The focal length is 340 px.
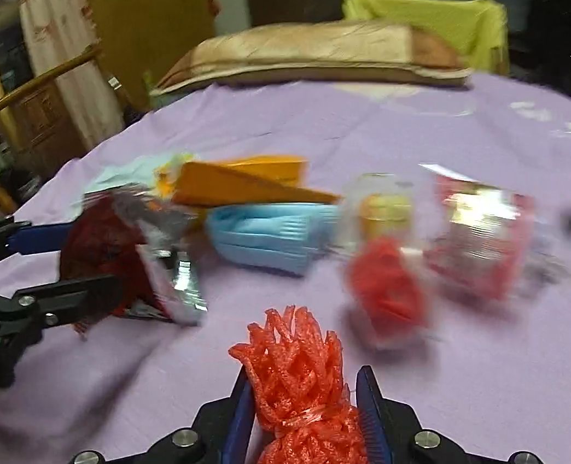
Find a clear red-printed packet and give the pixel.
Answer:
(481, 235)

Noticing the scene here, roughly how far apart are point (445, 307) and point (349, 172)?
156 mm

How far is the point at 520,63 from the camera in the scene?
2.54 metres

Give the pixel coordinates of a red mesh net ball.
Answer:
(301, 399)

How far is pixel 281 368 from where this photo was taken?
105 mm

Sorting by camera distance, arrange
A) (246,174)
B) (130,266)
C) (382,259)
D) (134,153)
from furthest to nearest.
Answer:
(134,153) > (246,174) > (130,266) > (382,259)

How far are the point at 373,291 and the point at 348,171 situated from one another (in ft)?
0.58

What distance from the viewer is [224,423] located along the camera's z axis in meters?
0.08

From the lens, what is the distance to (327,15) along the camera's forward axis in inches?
89.65

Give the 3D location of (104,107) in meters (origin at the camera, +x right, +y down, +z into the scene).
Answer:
(-1.052, -0.771, 1.682)

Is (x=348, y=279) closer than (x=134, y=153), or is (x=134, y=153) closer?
(x=348, y=279)

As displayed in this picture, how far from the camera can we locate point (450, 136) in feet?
1.11

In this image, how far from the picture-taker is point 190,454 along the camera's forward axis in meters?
0.06

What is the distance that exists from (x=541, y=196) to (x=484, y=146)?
0.323 ft

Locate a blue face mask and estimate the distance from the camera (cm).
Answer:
(268, 235), 18.6 cm

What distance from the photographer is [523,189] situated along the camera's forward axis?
244mm

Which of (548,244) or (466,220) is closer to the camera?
(466,220)

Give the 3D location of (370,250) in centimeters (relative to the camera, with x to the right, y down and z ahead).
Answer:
(3.8, 0.8, 14.7)

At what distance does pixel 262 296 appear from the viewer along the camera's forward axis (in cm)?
19.0

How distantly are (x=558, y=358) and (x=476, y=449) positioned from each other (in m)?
0.07
